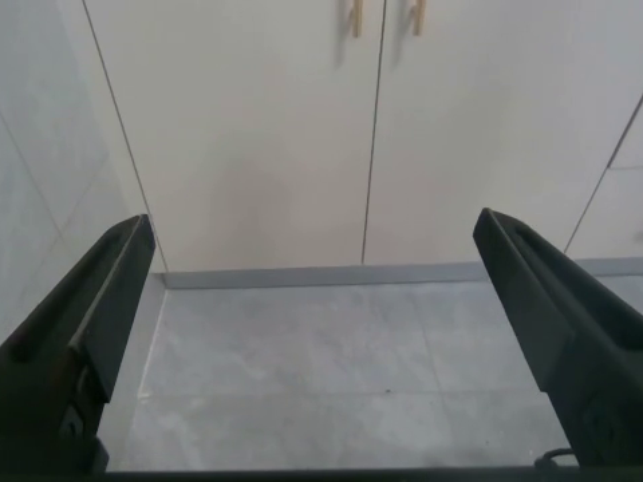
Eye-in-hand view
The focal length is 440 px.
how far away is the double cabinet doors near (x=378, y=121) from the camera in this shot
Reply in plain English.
The double cabinet doors near (x=378, y=121) sits about 68.9 centimetres away.
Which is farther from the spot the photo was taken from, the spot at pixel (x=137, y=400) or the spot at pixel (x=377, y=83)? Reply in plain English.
The spot at pixel (x=137, y=400) is further.
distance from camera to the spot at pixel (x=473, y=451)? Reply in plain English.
Estimated at 72.7 centimetres.
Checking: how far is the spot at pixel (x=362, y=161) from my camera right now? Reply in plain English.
Depth: 73.7 centimetres.
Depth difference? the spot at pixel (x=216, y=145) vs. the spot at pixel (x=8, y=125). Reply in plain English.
It's 21.6 centimetres farther away.
